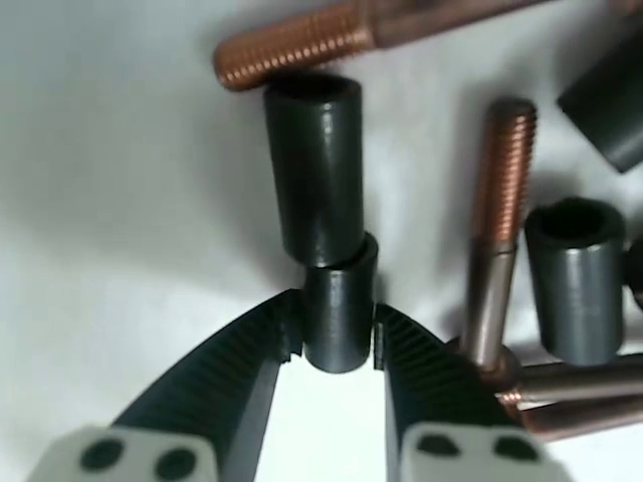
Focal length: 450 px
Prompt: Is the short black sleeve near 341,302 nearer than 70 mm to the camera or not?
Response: no

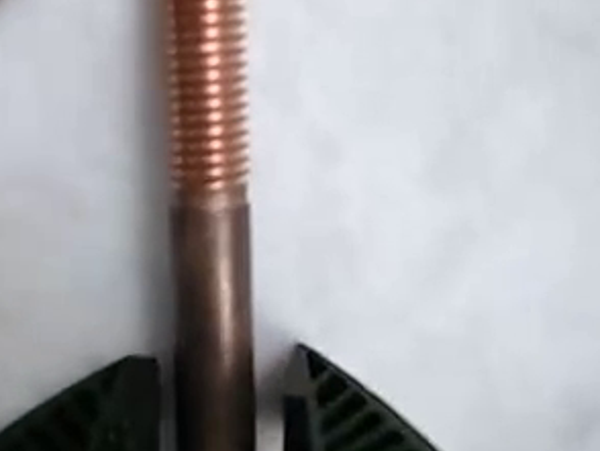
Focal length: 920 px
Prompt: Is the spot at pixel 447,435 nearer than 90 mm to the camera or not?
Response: no

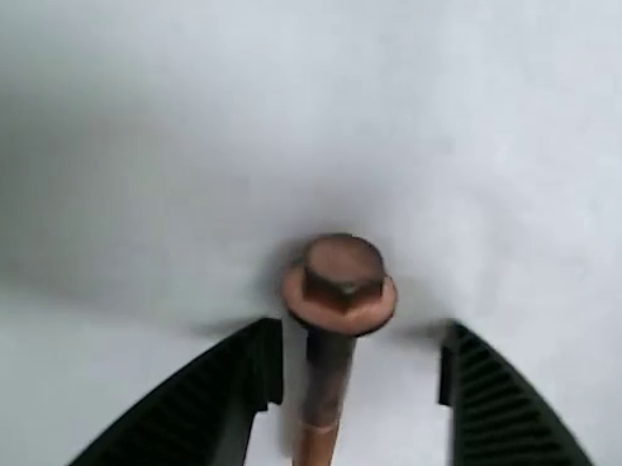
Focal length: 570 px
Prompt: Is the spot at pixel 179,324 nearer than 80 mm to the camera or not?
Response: no

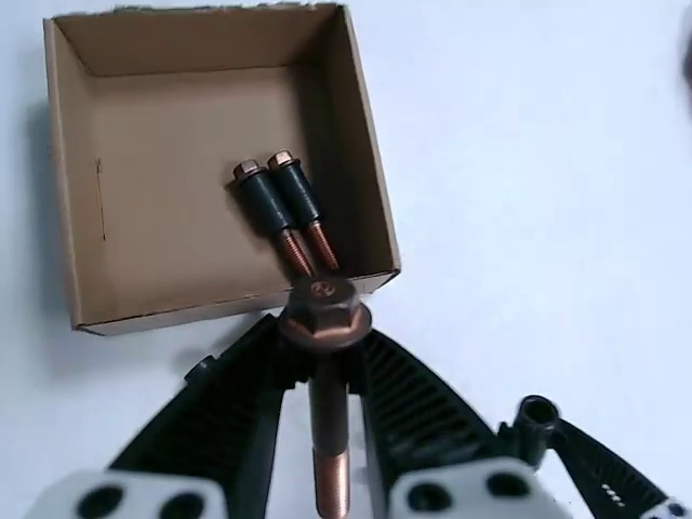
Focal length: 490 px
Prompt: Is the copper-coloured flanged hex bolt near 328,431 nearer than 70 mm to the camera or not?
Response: no

